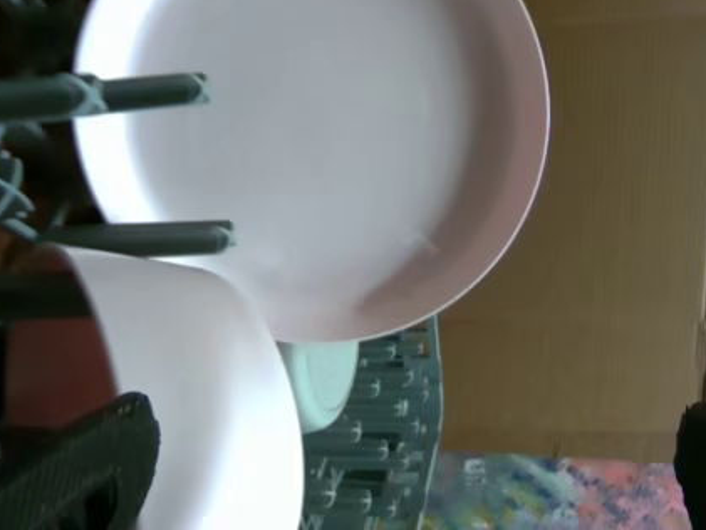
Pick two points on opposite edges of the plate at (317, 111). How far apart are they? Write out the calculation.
True size ~ 17.9 cm
Opposite edges: (77, 134), (549, 134)
Apparent size = 549 - 77 = 472 px
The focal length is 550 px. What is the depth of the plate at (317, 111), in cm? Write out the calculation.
Distance from the camera = focal length * true size / apparent size = 550 * 17.9 / 472 = 20.9 cm
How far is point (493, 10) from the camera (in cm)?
21.5
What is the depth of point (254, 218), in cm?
23.5
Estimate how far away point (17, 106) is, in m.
0.131
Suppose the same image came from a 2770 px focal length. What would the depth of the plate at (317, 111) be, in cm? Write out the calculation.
Distance from the camera = focal length * true size / apparent size = 2770 * 17.9 / 472 = 105.0 cm
